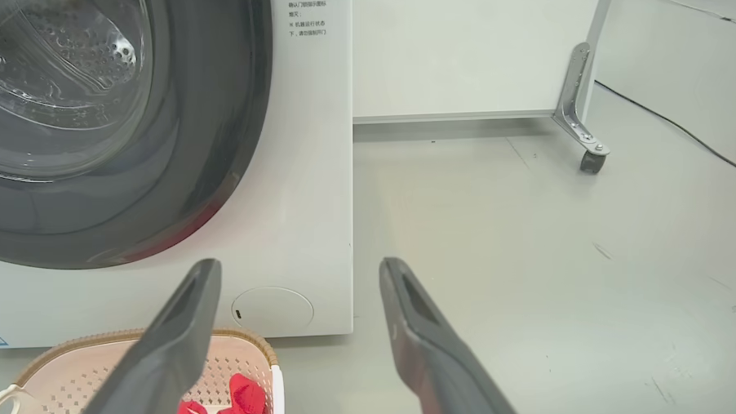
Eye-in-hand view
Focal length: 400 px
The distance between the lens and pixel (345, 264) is 19.3 inches.
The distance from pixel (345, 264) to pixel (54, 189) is 12.7 inches.
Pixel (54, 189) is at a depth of 14.6 inches.
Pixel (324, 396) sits 20.3 inches from the camera.
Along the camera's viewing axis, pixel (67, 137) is 14.9 inches out.
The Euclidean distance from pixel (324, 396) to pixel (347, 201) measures 10.8 inches.
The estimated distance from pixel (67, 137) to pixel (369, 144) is 32.7 inches.
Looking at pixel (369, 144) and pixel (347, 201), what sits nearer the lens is pixel (347, 201).
